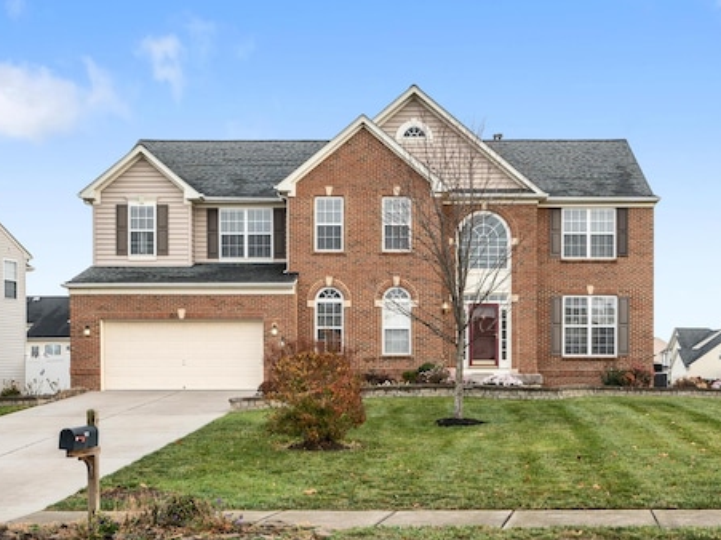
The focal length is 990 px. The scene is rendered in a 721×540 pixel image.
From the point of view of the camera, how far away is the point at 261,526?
10.8m

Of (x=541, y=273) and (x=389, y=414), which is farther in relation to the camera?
(x=541, y=273)

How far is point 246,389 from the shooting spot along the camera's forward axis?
30.4 m

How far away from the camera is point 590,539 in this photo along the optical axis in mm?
9881

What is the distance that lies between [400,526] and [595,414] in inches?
464

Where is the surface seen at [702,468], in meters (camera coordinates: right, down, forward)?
(4.94, 2.88, 14.39)

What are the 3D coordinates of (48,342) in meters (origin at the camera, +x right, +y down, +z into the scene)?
(-21.88, 5.10, 69.01)

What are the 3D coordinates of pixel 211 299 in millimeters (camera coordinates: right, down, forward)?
(-4576, 910, 30398)

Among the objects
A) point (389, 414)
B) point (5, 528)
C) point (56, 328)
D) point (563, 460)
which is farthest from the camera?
point (56, 328)

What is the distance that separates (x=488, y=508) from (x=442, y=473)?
2532 millimetres

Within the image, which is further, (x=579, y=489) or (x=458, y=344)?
(x=458, y=344)

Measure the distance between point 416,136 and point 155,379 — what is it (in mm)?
11528

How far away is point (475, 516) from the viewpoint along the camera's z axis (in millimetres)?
11401

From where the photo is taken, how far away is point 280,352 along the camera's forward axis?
20574mm

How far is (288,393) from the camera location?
1735cm

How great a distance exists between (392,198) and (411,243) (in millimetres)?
1543

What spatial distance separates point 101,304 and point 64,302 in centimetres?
4548

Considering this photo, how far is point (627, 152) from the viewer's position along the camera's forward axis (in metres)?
35.6

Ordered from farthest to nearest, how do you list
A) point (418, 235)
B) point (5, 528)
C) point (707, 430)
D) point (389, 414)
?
1. point (418, 235)
2. point (389, 414)
3. point (707, 430)
4. point (5, 528)

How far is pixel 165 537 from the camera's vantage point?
399 inches

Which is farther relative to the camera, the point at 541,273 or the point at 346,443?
the point at 541,273

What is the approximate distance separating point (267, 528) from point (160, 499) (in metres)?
2.02

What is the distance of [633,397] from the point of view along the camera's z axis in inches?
1031
